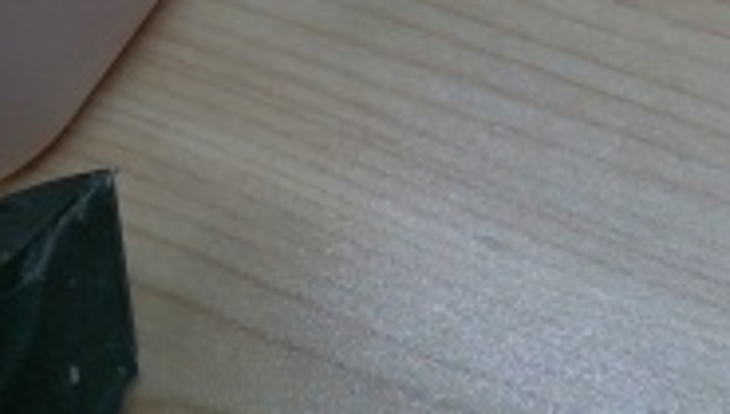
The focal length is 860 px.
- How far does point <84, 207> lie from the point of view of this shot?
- 0.079 m.
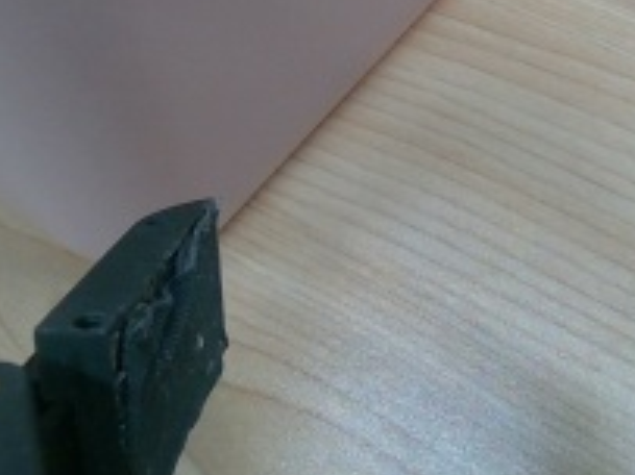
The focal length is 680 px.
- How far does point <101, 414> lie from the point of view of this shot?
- 0.070 m.
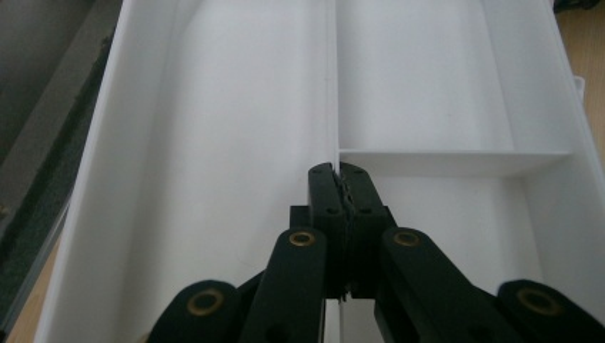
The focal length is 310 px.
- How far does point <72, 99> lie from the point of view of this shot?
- 1.282 m.
